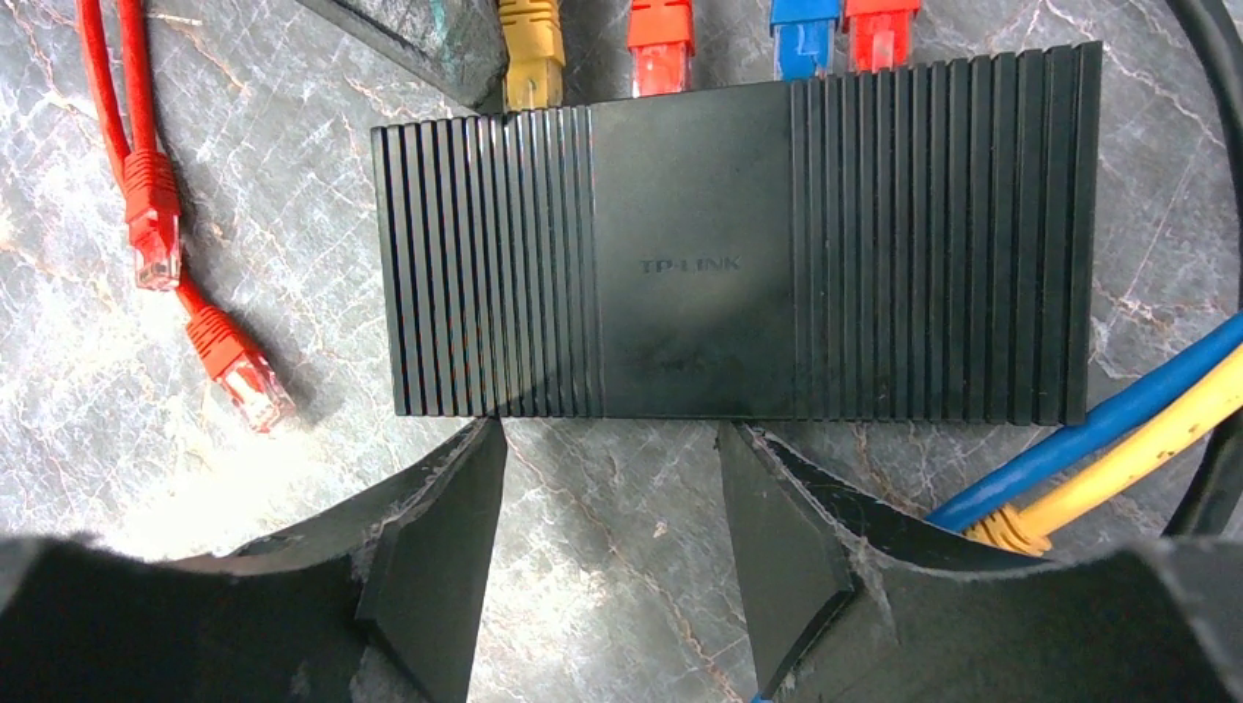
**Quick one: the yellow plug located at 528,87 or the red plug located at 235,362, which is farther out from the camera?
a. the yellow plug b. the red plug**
b. the red plug

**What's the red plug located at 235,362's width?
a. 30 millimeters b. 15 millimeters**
b. 15 millimeters

